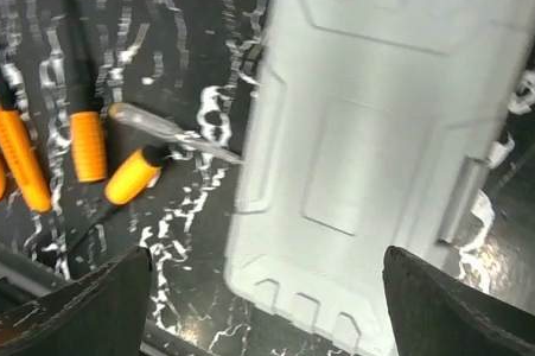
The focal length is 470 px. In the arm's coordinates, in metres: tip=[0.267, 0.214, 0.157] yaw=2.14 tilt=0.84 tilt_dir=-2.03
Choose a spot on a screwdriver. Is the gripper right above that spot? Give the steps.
Screwdriver: pixel (88, 150)
Where the gripper would land: (363, 212)
Gap right in the picture ≈ -0.229 m
Gap up in the picture ≈ 0.023 m
Picture right, in the arm's axes = (cos(yaw), sin(yaw)) = (cos(2.14), sin(2.14)) = (-0.539, 0.842)
Picture up, in the arm's axes = (-sin(yaw), cos(yaw)) = (-0.842, -0.539)
Move = gap right * picture right + gap up * picture up = -0.229 * (-0.539, 0.842) + 0.023 * (-0.842, -0.539) = (0.104, -0.205) m
Goal = tip + move = (0.267, 0.214) + (0.104, -0.205) = (0.371, 0.009) m
Distance to move = sqrt(0.104^2 + (-0.205)^2) = 0.230 m
Lined up (within 0.02 m)? 0.230 >= 0.02, so no
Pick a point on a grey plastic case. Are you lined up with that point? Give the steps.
Grey plastic case: pixel (400, 48)
Where the gripper would land: (363, 212)
Gap right in the picture ≈ 0.016 m
Gap up in the picture ≈ 0.075 m
Picture right, in the arm's axes = (cos(yaw), sin(yaw)) = (cos(2.14), sin(2.14)) = (-0.539, 0.842)
Picture up, in the arm's axes = (-sin(yaw), cos(yaw)) = (-0.842, -0.539)
Move = gap right * picture right + gap up * picture up = 0.016 * (-0.539, 0.842) + 0.075 * (-0.842, -0.539) = (-0.072, -0.027) m
Goal = tip + move = (0.267, 0.214) + (-0.072, -0.027) = (0.195, 0.187) m
Distance to move = sqrt((-0.072)^2 + (-0.027)^2) = 0.077 m
Lined up (within 0.02 m)? 0.077 >= 0.02, so no
